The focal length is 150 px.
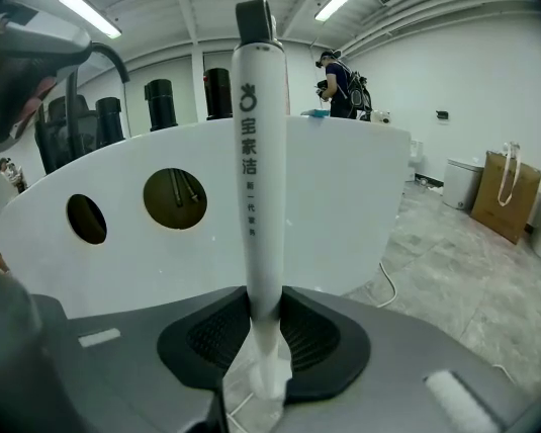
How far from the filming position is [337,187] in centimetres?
28.7

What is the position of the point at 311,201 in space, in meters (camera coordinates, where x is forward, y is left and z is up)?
(0.287, -0.080, 0.028)

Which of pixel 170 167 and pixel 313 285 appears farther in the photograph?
pixel 313 285

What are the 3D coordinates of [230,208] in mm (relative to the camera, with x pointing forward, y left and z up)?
(244, 66, 12)

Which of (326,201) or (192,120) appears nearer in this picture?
(326,201)

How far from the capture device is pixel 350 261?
41.4cm

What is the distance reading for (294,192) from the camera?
0.881 ft

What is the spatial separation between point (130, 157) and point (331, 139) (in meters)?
0.32

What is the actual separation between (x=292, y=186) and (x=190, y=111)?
320.0 cm

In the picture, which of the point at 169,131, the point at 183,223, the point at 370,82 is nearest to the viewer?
the point at 169,131

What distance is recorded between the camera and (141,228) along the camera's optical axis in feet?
0.72

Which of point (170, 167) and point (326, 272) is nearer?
point (170, 167)

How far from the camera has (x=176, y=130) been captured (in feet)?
0.56

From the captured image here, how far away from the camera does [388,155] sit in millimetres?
289

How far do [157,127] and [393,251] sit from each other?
978 millimetres

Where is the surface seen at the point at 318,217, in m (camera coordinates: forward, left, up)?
(0.308, -0.098, -0.002)

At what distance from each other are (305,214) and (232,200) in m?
0.15

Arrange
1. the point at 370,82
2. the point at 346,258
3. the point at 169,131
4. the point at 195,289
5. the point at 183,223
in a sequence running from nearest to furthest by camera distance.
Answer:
the point at 169,131, the point at 183,223, the point at 195,289, the point at 346,258, the point at 370,82

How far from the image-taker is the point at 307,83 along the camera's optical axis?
2399 millimetres

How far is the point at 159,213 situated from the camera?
0.715 feet

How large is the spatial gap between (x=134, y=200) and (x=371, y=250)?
59.9 cm

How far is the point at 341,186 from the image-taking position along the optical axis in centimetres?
28.8

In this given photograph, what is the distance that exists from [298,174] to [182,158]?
0.614ft
